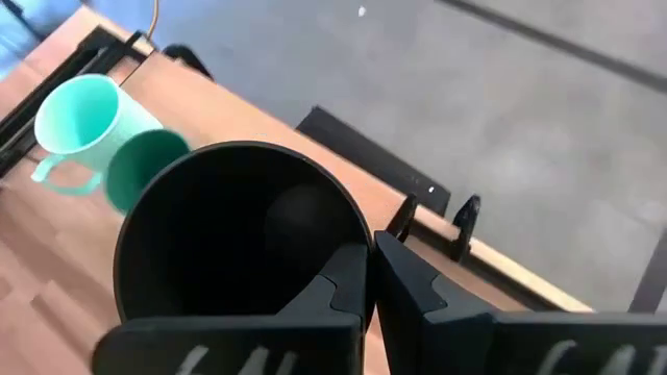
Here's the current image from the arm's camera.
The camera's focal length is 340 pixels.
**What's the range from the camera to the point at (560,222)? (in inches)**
Estimated at 50.7in.

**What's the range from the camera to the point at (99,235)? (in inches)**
Estimated at 21.2in.

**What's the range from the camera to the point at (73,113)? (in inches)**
Estimated at 13.7in.

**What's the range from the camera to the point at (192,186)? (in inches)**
Estimated at 4.6in.

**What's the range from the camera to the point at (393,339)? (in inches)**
Estimated at 3.1in.

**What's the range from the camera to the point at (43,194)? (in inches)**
Estimated at 22.6in.

